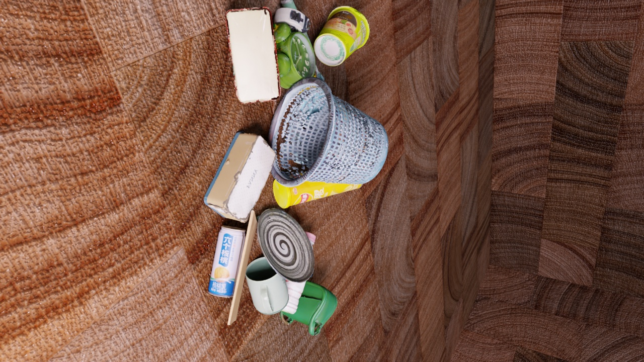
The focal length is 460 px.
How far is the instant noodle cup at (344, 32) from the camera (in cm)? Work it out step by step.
Opposite edges: (356, 9), (326, 65)
True size: about 14.9 cm
Apparent size = sqrt((356 - 326)^2 + (65 - 9)^2) = 64 px
Depth = focal length * true size / apparent size = 460 * 14.9 / 64 = 107.1 cm
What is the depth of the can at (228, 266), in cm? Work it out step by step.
Opposite edges: (232, 226), (219, 296)
True size: about 14.2 cm
Apparent size = sqrt((232 - 219)^2 + (296 - 226)^2) = 71 px
Depth = focal length * true size / apparent size = 460 * 14.2 / 71 = 92.0 cm
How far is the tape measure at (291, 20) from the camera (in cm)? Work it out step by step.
Opposite edges: (275, 12), (309, 24)
True size: about 7.6 cm
Apparent size = sqrt((309 - 275)^2 + (24 - 12)^2) = 36 px
Depth = focal length * true size / apparent size = 460 * 7.6 / 36 = 97.1 cm
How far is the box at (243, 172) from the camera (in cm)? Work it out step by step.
Opposite edges: (261, 136), (221, 216)
True size: about 17.8 cm
Apparent size = sqrt((261 - 221)^2 + (216 - 136)^2) = 89 px
Depth = focal length * true size / apparent size = 460 * 17.8 / 89 = 92.0 cm
